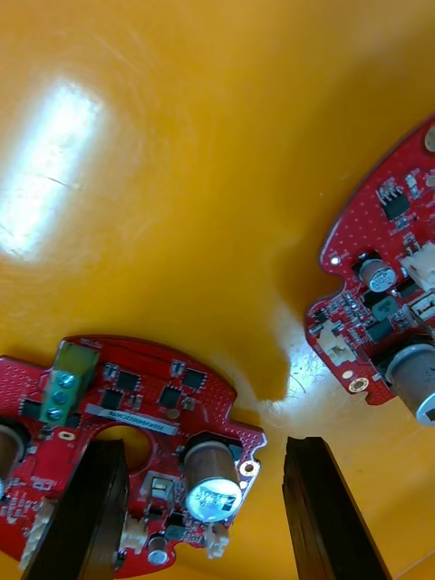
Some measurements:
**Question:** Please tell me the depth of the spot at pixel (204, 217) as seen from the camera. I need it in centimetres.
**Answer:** 8.9 cm.

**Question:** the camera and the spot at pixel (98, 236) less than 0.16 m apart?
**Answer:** Yes.

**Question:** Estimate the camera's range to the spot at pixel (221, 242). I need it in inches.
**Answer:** 3.6 in.

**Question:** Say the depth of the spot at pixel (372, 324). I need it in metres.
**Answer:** 0.092 m.

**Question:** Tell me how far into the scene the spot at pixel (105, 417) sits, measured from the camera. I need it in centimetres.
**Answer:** 10.6 cm.

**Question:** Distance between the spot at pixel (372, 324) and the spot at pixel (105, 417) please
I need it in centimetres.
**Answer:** 8.0 cm.

